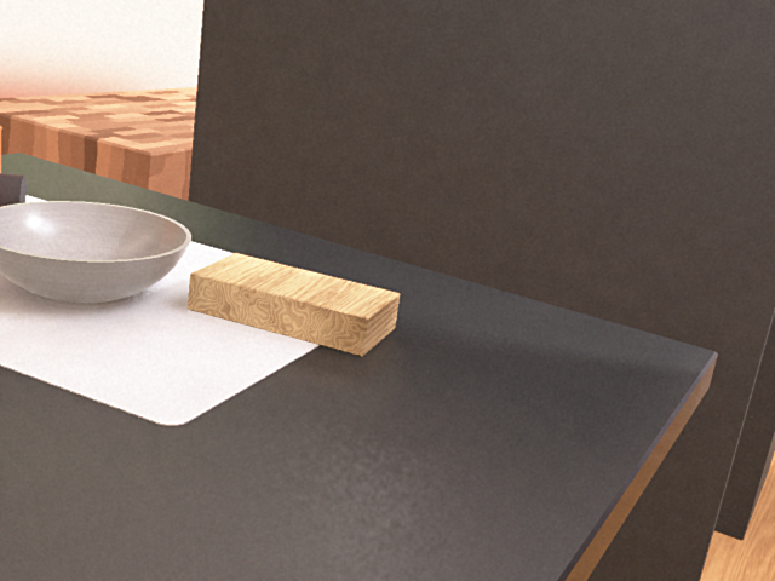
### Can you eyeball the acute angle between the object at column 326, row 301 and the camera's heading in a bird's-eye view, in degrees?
73°

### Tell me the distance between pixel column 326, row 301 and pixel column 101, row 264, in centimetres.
13.1cm

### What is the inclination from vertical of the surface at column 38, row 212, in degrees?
21°

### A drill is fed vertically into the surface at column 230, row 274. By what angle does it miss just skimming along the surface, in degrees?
90°

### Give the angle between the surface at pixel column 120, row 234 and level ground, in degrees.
54°

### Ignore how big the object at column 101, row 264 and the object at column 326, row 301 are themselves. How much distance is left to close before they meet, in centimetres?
1.1cm

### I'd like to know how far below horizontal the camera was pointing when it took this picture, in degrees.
18°

